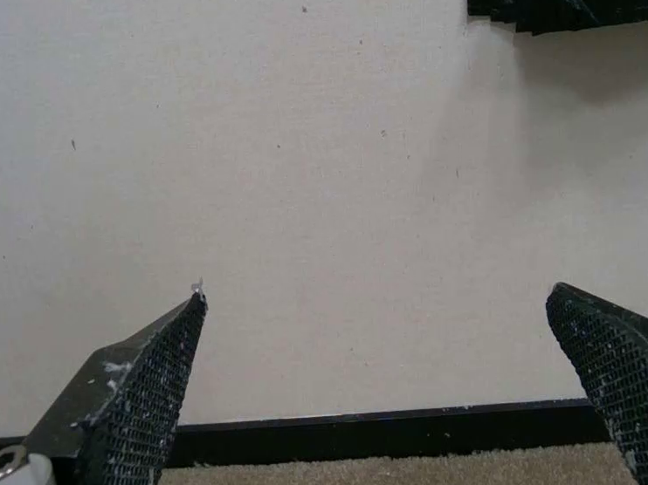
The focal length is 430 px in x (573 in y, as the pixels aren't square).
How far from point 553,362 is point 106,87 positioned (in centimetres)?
55.4

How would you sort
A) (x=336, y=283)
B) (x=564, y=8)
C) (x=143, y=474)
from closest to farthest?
(x=143, y=474) < (x=564, y=8) < (x=336, y=283)

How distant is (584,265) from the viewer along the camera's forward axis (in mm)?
464

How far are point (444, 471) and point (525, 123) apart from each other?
334 mm

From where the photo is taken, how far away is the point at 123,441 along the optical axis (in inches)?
3.51

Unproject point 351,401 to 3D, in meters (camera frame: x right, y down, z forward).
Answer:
(0.036, 0.155, 0.545)

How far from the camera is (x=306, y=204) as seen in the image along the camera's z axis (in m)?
0.47

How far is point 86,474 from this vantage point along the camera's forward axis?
0.08 metres

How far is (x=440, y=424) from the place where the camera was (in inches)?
21.21

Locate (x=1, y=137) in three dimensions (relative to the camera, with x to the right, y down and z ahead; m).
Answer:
(-0.343, -0.084, 0.467)

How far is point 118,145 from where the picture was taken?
46.1 centimetres

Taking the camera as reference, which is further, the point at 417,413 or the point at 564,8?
the point at 417,413

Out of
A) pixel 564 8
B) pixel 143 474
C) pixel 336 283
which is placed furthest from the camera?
pixel 336 283

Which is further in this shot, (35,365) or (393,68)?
(35,365)

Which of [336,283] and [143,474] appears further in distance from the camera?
[336,283]

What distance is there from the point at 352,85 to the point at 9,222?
0.41 meters

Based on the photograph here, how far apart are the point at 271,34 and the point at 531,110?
0.857 feet

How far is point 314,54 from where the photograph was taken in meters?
0.42

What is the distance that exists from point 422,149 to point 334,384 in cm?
24.6

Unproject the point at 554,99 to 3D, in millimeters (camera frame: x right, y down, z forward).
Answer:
(228, -105, 412)

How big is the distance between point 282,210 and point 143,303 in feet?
0.64

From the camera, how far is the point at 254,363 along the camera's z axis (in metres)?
0.54

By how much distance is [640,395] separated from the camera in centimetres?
8.9
